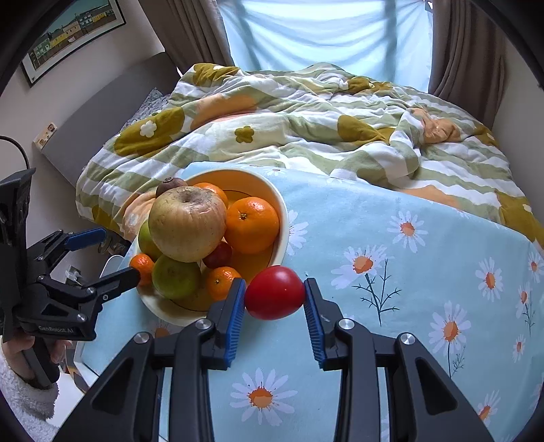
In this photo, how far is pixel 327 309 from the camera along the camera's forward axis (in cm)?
8.6

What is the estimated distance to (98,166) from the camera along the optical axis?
0.634 metres

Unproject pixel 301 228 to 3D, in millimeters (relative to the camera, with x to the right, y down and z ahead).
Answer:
(33, -5, 241)

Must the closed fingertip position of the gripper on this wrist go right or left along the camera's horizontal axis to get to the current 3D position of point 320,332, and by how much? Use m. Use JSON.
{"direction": "right", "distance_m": 0.017}

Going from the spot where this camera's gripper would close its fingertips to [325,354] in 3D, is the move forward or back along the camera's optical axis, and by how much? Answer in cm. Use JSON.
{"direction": "back", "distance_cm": 6.5}

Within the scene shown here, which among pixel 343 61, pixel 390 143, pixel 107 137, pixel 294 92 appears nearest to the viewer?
pixel 390 143

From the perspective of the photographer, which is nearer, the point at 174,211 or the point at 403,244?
the point at 174,211

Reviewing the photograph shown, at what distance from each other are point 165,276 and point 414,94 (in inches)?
47.45

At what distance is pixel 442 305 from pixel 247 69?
166.9 centimetres

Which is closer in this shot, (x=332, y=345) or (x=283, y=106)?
(x=332, y=345)

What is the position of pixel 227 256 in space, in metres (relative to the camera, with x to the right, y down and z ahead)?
(-0.047, 0.024, 0.213)

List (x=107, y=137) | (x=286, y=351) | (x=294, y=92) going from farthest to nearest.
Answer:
(x=107, y=137)
(x=294, y=92)
(x=286, y=351)

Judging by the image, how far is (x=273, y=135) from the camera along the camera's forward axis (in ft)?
1.999

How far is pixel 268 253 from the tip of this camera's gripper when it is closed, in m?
0.091

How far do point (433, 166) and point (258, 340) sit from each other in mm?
669

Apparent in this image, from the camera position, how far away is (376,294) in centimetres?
18.6

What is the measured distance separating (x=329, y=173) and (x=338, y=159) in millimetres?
76

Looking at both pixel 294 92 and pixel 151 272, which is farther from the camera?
pixel 294 92

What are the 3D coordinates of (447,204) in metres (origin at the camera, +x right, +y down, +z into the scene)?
(0.408, -0.066, 0.356)

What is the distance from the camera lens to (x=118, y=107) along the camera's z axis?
811 millimetres

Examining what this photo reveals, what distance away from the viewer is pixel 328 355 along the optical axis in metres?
0.063

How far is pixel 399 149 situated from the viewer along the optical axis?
41.9 centimetres

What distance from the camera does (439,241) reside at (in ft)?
0.637

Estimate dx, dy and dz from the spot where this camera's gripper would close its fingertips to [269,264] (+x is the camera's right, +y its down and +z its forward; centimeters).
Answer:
(-0.5, -0.5, 7.5)

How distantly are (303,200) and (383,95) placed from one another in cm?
83.1

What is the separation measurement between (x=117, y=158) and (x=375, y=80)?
130.8 centimetres

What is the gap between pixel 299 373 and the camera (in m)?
0.163
